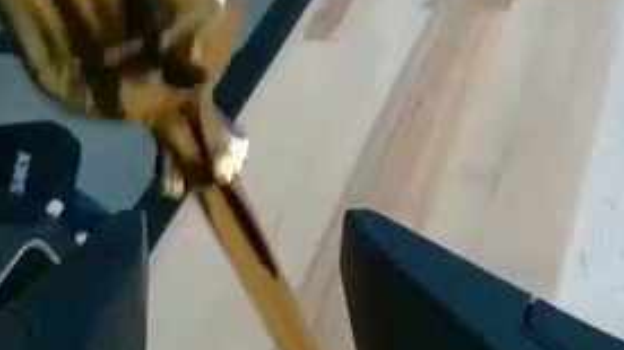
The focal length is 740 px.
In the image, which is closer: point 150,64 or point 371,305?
point 150,64

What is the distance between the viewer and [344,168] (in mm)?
287

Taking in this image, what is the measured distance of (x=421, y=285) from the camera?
0.276 ft

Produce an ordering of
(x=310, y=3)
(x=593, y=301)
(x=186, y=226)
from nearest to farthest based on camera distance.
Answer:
(x=593, y=301) → (x=186, y=226) → (x=310, y=3)

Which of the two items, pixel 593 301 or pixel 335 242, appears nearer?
pixel 593 301

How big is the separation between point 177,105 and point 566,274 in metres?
0.190

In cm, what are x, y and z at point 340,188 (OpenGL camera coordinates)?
(0.9, -0.5, -28.0)

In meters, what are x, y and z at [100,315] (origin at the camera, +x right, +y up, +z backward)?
(-0.021, -0.014, -0.071)

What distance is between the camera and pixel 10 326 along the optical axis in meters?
0.067

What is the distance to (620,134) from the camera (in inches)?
10.54

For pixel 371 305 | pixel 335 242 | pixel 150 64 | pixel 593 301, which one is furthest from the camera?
pixel 335 242

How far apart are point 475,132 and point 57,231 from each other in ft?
0.510

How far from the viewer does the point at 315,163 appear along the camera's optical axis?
0.960 feet

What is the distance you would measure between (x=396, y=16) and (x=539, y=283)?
0.154 metres

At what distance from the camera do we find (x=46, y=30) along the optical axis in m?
0.063

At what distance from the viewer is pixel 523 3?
1.075 ft

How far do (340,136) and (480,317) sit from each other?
224mm

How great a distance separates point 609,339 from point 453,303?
0.014 meters

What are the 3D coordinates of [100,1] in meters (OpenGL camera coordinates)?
(-0.019, 0.015, -0.062)

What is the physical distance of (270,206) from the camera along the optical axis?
0.924 feet

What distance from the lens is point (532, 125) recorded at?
27.9cm

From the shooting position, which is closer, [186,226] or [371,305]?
[371,305]

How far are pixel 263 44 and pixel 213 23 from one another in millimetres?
290
